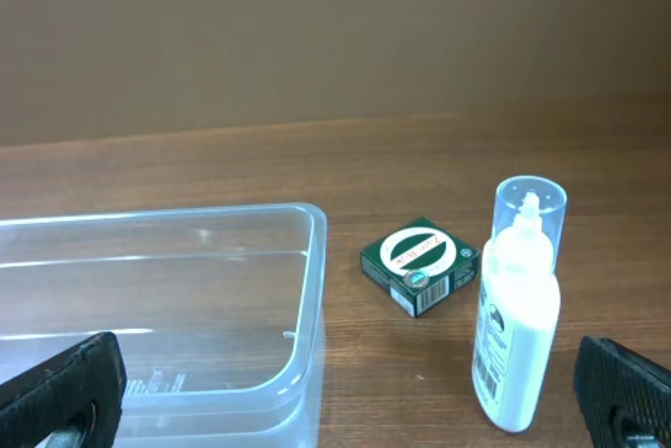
The container @ column 193, row 280 is where the green box @ column 419, row 261 has to end up. Which way does it move, left or right? -> left
Is the container @ column 193, row 280 supposed to come closer to the camera or go farther from the camera to get to the bottle? -> closer
In the photo, does the bottle lie right or left of the container @ column 193, row 280? -> right
